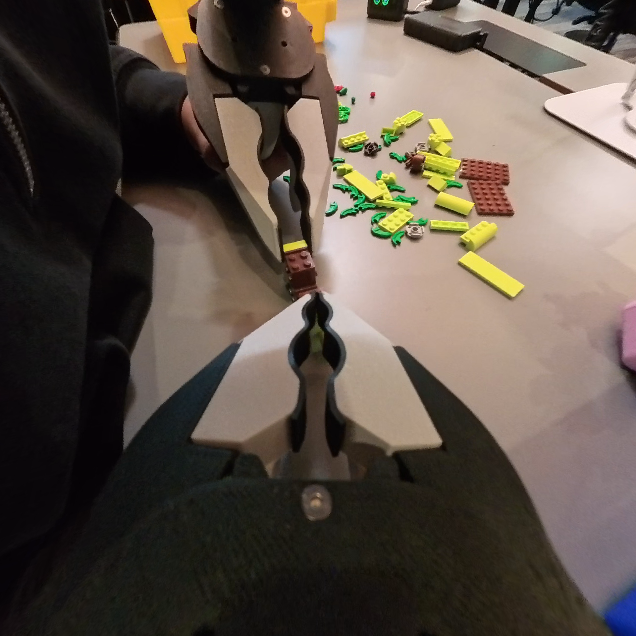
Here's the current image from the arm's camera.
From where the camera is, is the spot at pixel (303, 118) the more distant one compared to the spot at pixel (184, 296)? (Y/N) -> N
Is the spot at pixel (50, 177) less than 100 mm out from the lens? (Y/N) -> N
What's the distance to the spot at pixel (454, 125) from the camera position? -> 333 mm
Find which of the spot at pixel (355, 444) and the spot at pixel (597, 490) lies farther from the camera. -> The spot at pixel (597, 490)
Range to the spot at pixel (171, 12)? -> 394 mm
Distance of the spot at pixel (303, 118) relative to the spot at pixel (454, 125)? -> 264 mm
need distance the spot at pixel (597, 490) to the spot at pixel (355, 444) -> 163 mm
